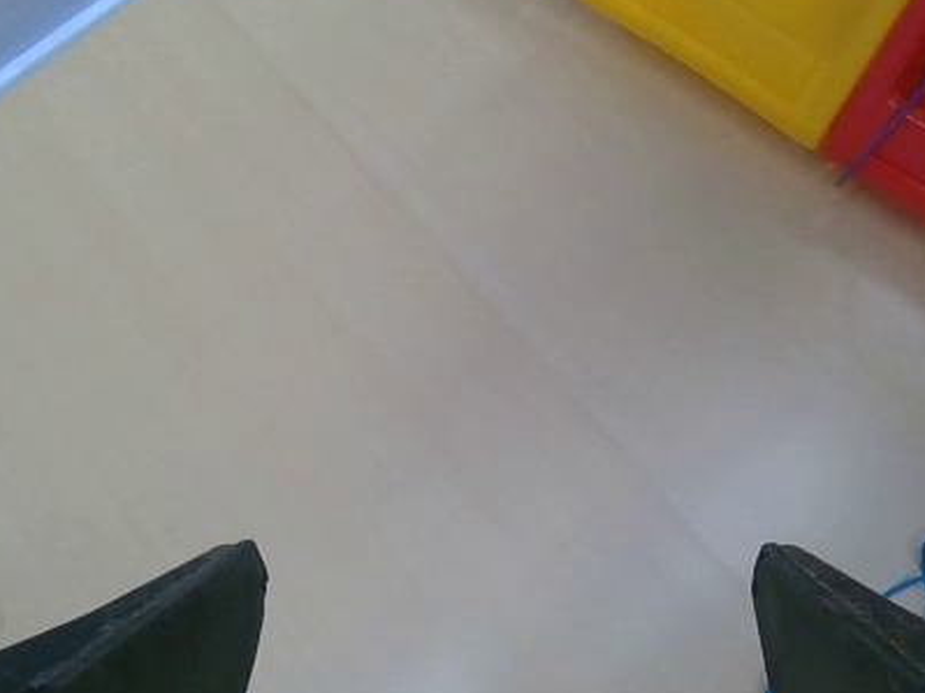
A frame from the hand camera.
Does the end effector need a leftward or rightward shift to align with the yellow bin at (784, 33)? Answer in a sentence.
Relative to the end effector, the yellow bin at (784, 33) falls on the right.

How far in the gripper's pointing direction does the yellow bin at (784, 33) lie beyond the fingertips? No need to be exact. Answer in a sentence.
The forward distance from the fingertips along the gripper's pointing direction to the yellow bin at (784, 33) is 0.22 meters.

